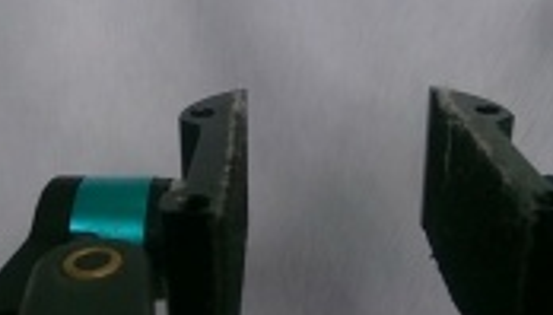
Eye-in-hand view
Please identify which of the spot at [176, 246] and the spot at [316, 310] is nearest the camera.
[A] the spot at [176, 246]
[B] the spot at [316, 310]
Answer: [A]
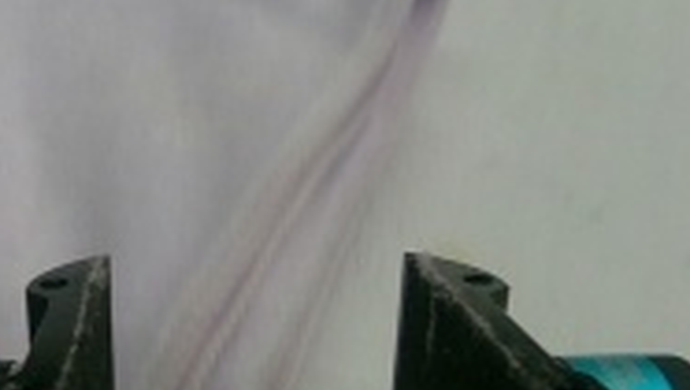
Please identify which of the spot at [313, 172] and the spot at [205, 384] is nearest the camera.
[A] the spot at [205, 384]
[B] the spot at [313, 172]
Answer: [A]
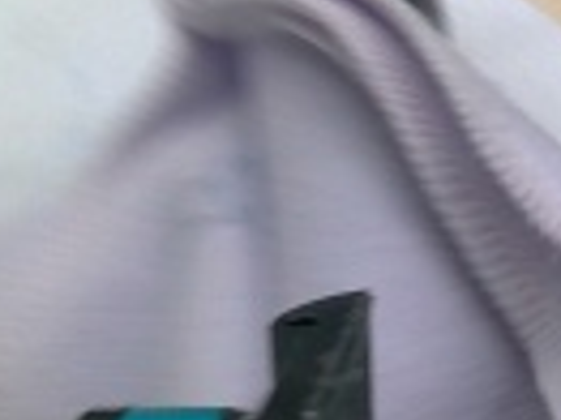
Please identify which of the spot at [10, 126] and the spot at [357, 319] is nearest the camera.
[A] the spot at [357, 319]
[B] the spot at [10, 126]
Answer: [A]
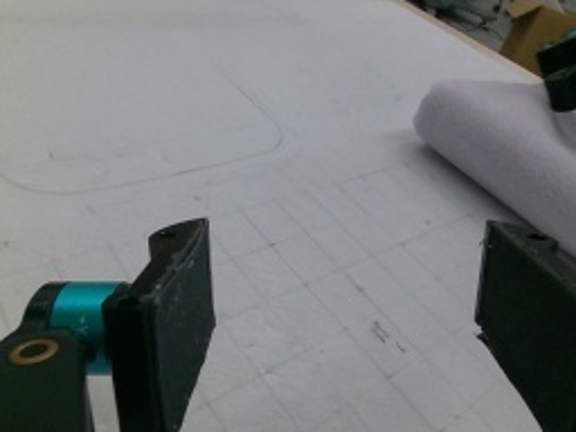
Please identify which of the spot at [322, 138] and the spot at [280, 43] is nearest the camera.
[A] the spot at [280, 43]
[B] the spot at [322, 138]
Answer: [B]
